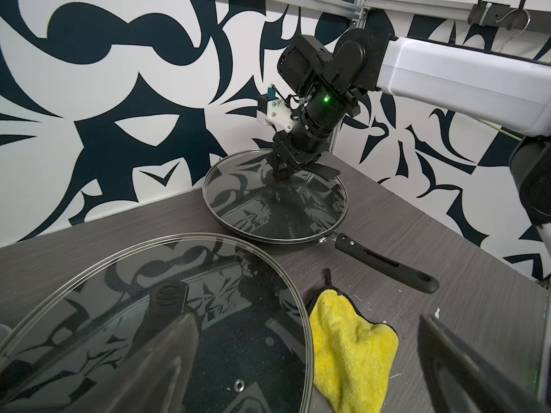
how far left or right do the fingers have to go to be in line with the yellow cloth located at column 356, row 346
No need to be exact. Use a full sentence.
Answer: The lateral move that lines the hand up with the yellow cloth located at column 356, row 346 is 8 cm to the right.
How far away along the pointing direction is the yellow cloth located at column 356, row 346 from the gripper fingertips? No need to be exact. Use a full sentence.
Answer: The along-axis distance from the fingertips to the yellow cloth located at column 356, row 346 works out to 14 cm.
